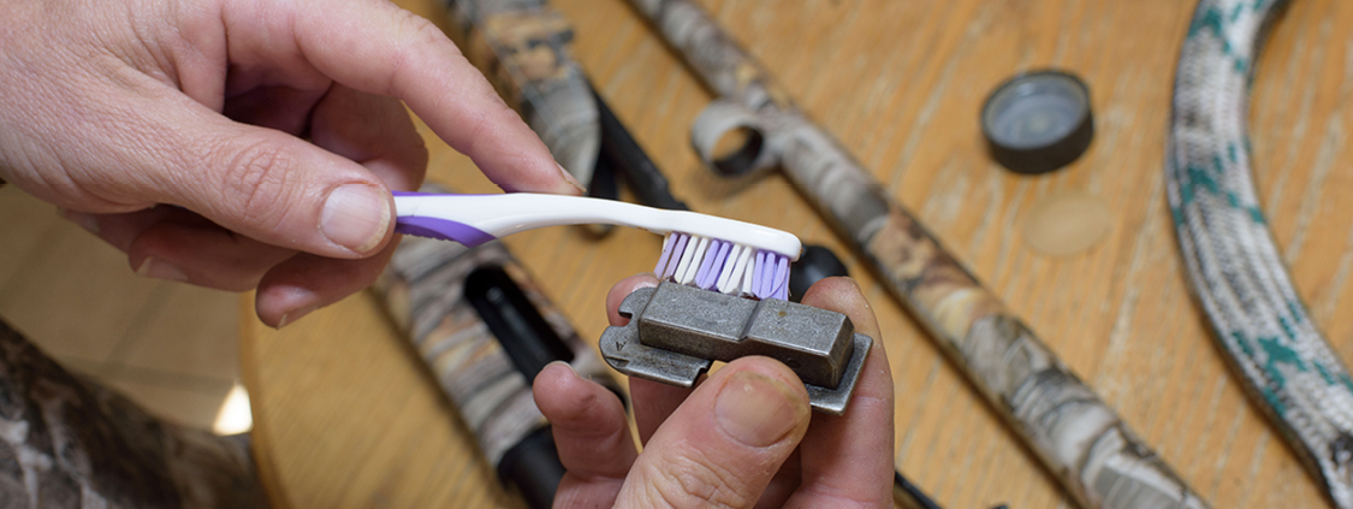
Across, is the black round cap at column 1038, row 120 bigger than 8 cm? Nope.
is the toothbrush at column 680, row 258 thinner than 4 cm across Yep.
Looking at this photo, is the toothbrush at column 680, row 258 or the metal gun part at column 734, row 333 farther from where the picture was taken? toothbrush
Quick one: depth of the black round cap at column 1038, row 120, in centimeters? 34.3
